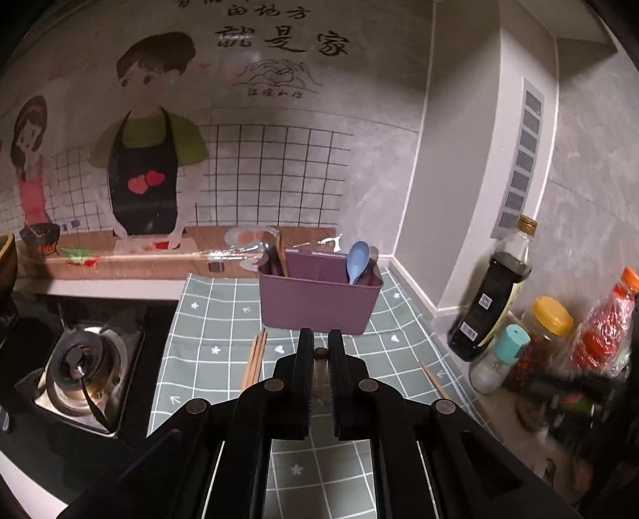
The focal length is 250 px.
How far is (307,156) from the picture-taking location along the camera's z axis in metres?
0.43

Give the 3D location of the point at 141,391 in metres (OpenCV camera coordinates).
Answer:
(-0.245, 0.177, 0.244)

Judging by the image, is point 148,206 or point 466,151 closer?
point 466,151

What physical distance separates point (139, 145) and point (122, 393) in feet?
1.36

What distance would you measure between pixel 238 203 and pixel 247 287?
0.17m

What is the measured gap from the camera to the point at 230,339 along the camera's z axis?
369 mm

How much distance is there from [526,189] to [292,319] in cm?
47.7

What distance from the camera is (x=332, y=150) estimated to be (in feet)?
1.43

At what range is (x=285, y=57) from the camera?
0.33m

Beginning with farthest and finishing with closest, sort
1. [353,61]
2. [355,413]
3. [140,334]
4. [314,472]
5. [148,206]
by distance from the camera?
1. [148,206]
2. [353,61]
3. [140,334]
4. [314,472]
5. [355,413]

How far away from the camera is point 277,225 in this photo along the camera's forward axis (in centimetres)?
48.7

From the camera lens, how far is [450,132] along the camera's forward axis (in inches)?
14.09

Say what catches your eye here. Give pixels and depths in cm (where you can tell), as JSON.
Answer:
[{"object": "purple utensil holder", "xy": [318, 300], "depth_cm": 37.5}, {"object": "wooden chopstick", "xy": [319, 367]}, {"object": "soy sauce bottle", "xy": [493, 292], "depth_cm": 31.7}, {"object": "teal-capped shaker", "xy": [502, 357], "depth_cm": 28.0}, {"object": "yellow-lidded jar", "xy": [542, 341]}, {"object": "red bottle", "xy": [604, 320]}]

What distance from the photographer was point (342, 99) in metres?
0.39

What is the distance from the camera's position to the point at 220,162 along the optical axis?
0.40 meters

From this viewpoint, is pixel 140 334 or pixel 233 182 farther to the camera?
pixel 233 182

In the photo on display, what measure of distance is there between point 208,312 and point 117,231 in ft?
0.92

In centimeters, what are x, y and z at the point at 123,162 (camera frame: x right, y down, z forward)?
(-37.3, -19.1, 34.5)
